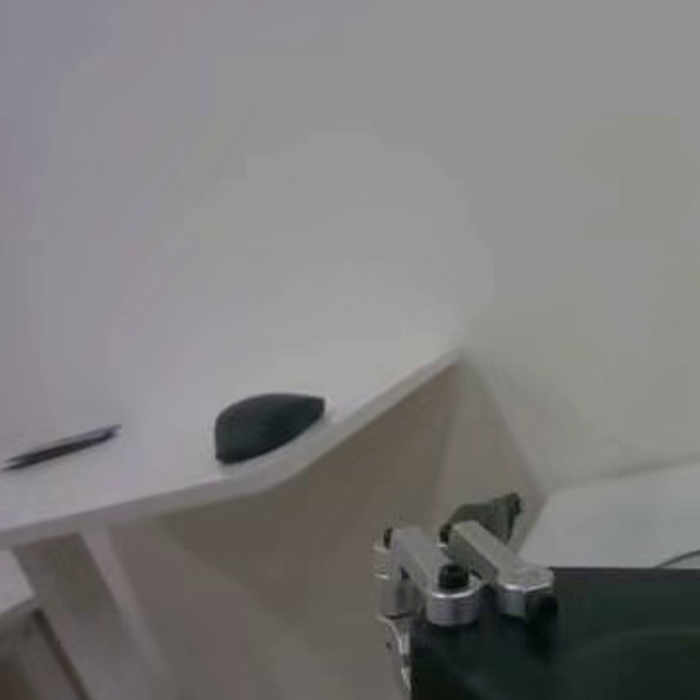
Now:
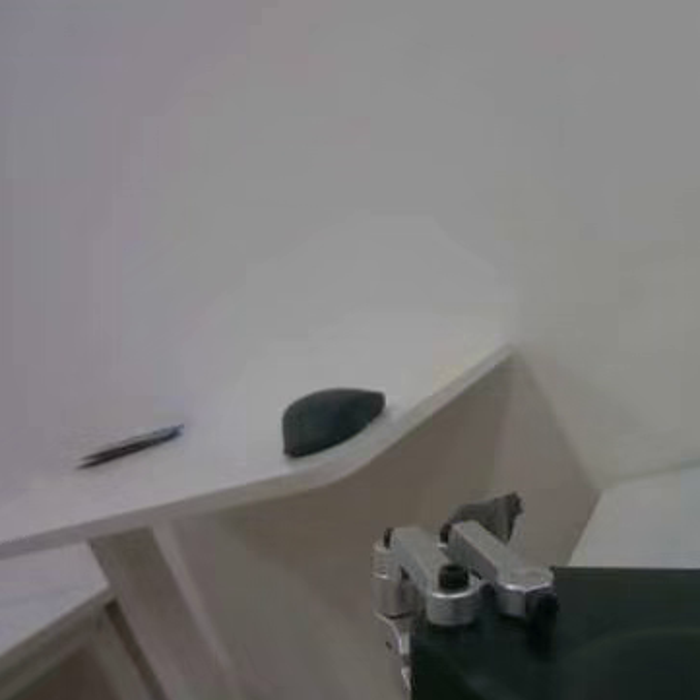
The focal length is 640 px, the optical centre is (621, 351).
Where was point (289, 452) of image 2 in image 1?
[222, 458]
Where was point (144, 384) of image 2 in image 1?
[77, 383]
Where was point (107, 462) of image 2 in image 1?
[34, 464]
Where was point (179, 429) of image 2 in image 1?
[114, 430]
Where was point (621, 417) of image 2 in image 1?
[568, 423]
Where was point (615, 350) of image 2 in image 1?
[562, 356]
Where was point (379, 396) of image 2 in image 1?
[318, 401]
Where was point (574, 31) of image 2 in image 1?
[524, 40]
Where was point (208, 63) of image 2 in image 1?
[147, 54]
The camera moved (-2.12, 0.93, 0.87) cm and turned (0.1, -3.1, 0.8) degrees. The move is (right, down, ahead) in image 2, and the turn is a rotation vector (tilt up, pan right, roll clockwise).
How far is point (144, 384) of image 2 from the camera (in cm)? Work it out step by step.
Same point in image 1: (77, 383)
Lens distortion: too large to triangulate
Depth by eye ≈ 92.3 cm
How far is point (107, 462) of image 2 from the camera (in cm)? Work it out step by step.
Same point in image 1: (34, 464)
Lens distortion: too large to triangulate
Depth by eye ≈ 89.9 cm
